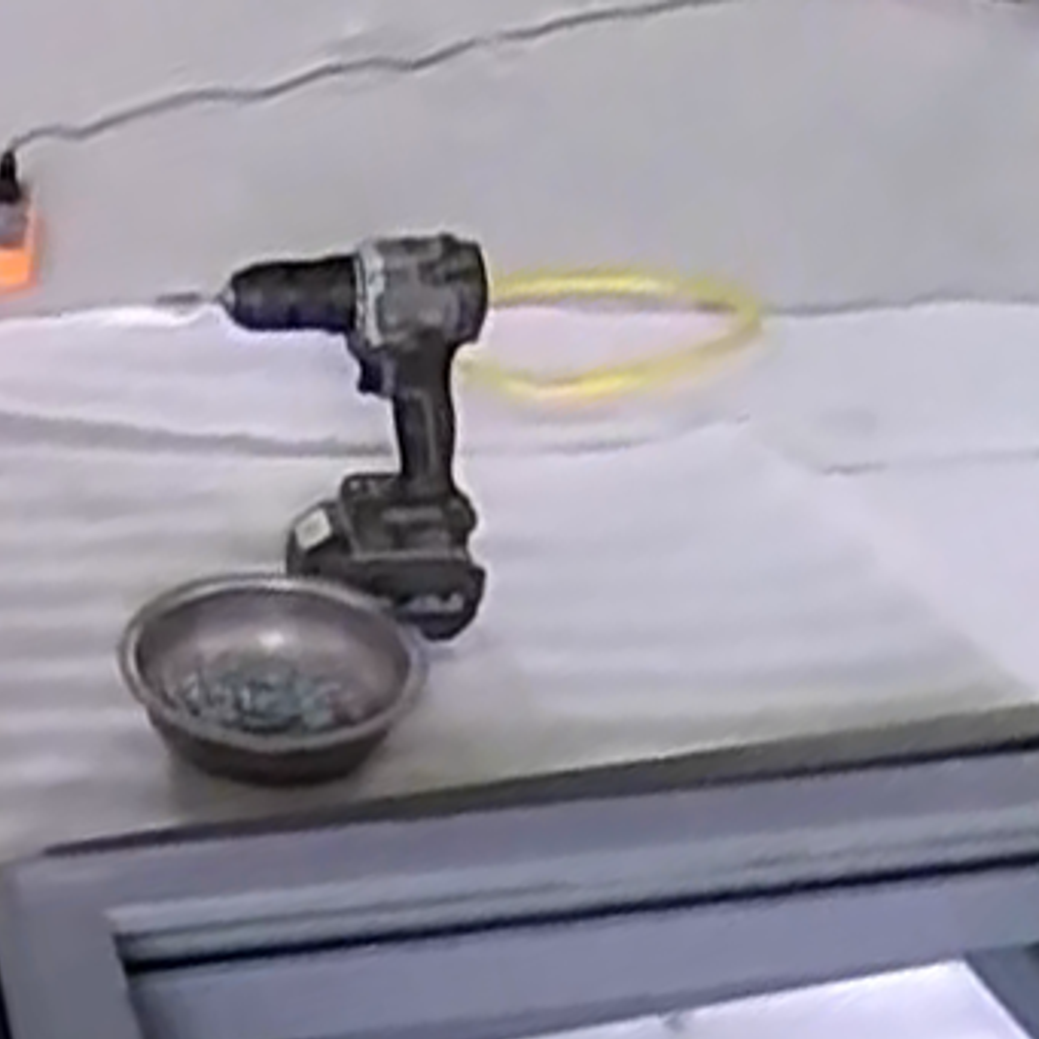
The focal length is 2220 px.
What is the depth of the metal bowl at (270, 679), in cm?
136.1
